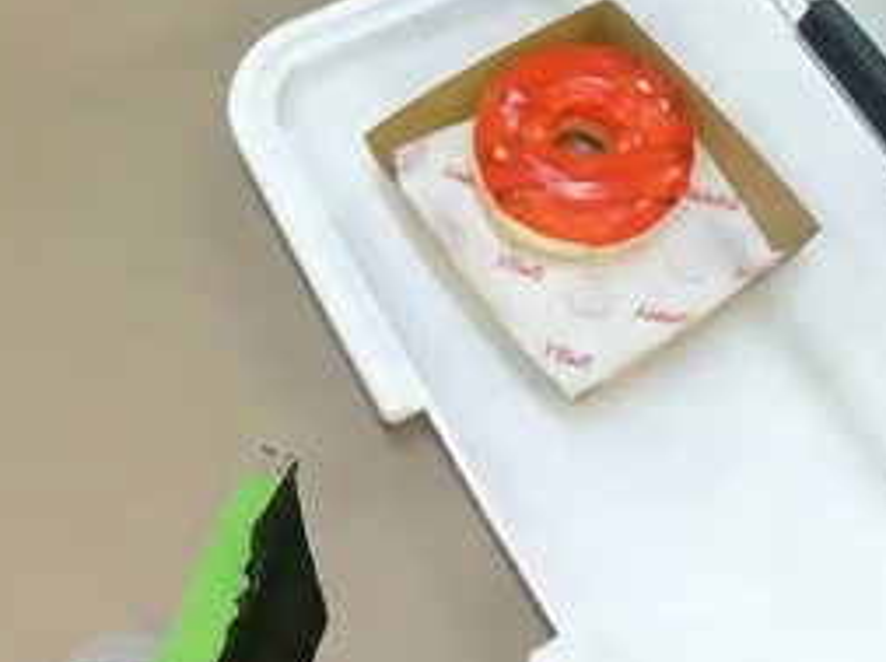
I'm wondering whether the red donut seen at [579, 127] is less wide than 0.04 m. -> No
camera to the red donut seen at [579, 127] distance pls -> About 0.517 m
